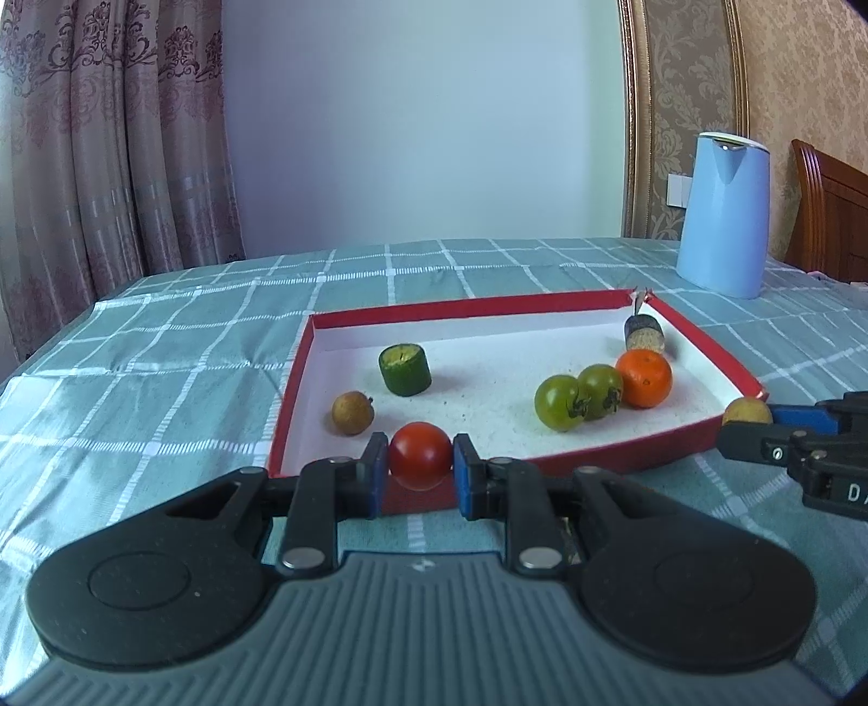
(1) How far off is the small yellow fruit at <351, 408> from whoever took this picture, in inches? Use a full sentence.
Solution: Seen from the camera, the small yellow fruit at <351, 408> lies at a depth of 9.3 in.
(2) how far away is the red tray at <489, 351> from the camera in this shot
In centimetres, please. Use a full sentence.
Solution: The red tray at <489, 351> lies at roughly 33.1 cm from the camera.
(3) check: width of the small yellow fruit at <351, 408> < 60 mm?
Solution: yes
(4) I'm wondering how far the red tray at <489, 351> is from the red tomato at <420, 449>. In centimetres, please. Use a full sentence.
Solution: The direct distance between the red tomato at <420, 449> and the red tray at <489, 351> works out to 20.1 cm.
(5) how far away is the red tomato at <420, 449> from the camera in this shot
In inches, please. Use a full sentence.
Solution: Looking through the camera, the red tomato at <420, 449> is about 5.6 in away.
